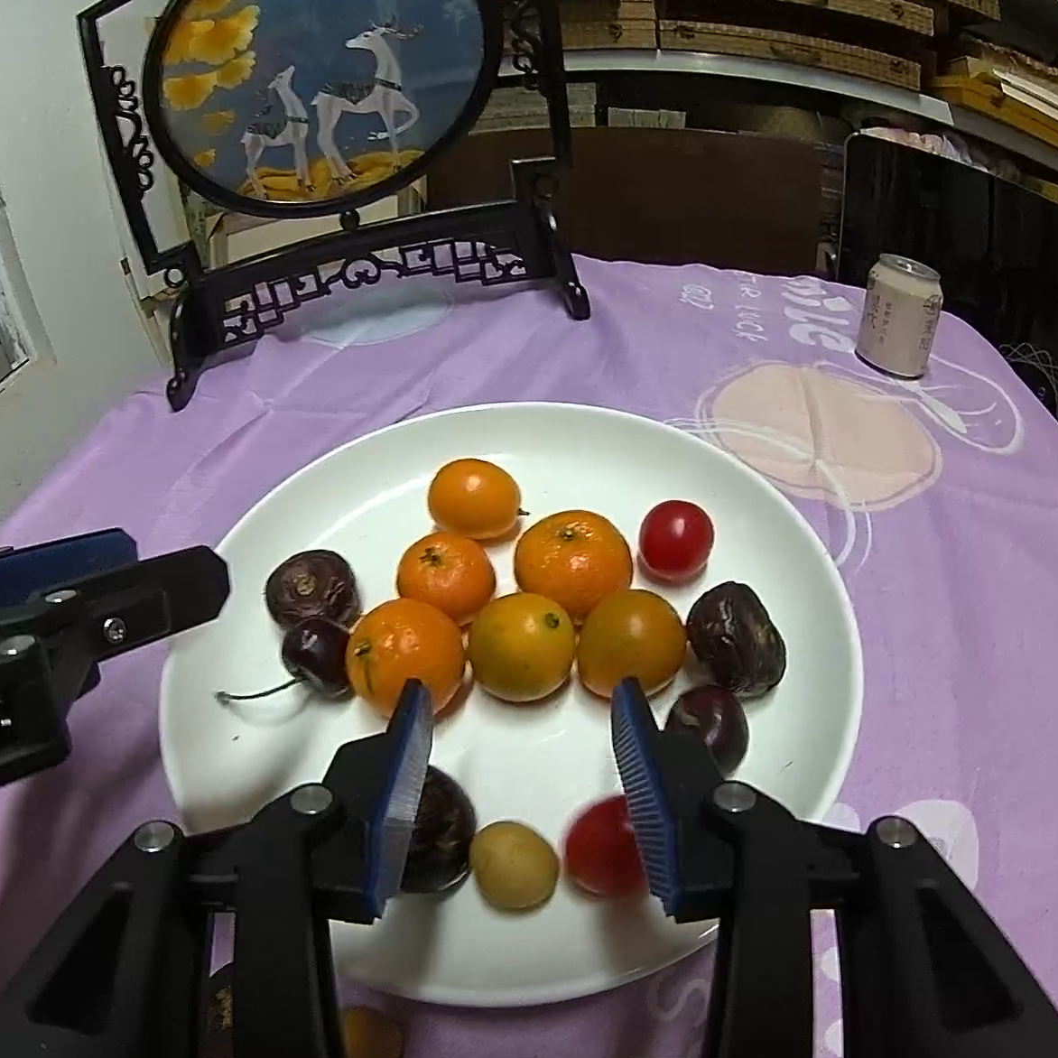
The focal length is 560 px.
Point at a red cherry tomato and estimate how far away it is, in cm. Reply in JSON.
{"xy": [676, 540], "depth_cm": 20.7}
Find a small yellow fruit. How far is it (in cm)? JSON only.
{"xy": [514, 865], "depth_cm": 13.2}
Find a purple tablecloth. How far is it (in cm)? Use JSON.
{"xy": [986, 597], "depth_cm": 19.8}
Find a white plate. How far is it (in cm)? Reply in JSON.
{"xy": [282, 524], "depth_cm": 24.0}
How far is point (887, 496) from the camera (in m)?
0.25
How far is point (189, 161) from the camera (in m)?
0.32
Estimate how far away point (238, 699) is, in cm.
19.1
